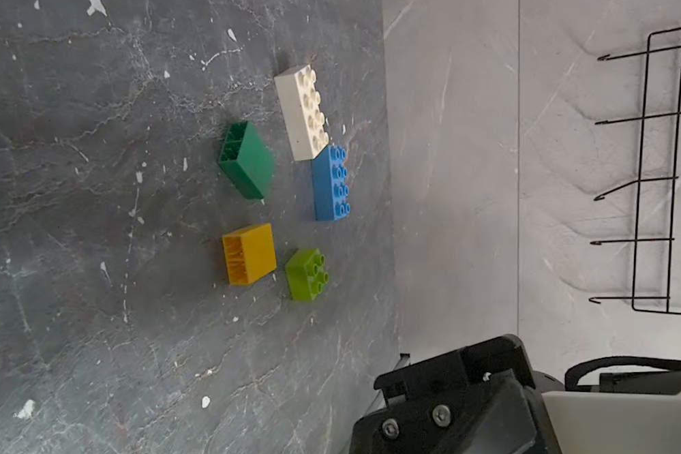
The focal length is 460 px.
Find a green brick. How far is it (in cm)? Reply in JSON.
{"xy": [246, 161], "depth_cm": 29.6}
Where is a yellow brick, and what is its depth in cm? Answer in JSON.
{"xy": [251, 247], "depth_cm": 30.3}
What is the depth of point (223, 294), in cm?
30.1
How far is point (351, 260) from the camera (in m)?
0.521
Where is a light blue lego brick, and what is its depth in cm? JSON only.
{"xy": [328, 164], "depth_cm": 41.6}
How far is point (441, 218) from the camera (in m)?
0.716
